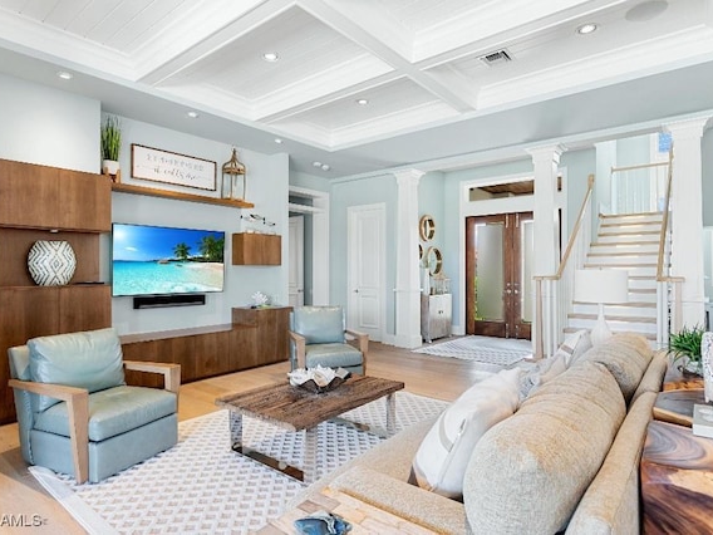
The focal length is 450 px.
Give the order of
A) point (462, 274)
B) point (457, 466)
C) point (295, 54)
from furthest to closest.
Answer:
1. point (462, 274)
2. point (295, 54)
3. point (457, 466)

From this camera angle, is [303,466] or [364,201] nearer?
[303,466]

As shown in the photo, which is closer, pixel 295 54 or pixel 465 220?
pixel 295 54

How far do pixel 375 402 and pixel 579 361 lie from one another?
2.37 meters

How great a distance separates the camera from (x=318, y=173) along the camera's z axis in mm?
7420

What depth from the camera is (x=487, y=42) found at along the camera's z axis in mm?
3278

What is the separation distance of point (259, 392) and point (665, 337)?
13.6 ft

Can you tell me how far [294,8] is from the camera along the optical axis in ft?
9.99

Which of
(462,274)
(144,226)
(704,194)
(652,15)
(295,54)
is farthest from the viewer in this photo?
(462,274)

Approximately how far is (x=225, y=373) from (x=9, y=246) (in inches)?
93.3

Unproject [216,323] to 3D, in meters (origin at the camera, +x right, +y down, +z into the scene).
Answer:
(-1.75, 0.70, 5.60)

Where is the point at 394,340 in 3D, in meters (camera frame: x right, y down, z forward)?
(0.61, 1.17, 7.15)

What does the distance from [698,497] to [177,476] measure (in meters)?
2.55

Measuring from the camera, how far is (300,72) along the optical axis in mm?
4248

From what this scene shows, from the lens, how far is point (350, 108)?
16.6 feet

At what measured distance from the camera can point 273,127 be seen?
5157 millimetres

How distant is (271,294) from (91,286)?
8.16 feet

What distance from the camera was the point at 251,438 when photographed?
3216 millimetres

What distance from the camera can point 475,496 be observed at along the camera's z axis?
3.26ft

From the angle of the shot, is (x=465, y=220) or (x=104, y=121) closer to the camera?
(x=104, y=121)

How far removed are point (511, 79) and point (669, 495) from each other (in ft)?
13.6

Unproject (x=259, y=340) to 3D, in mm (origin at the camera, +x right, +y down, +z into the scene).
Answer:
(-1181, 889, 5426)

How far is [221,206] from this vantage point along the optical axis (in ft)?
18.5
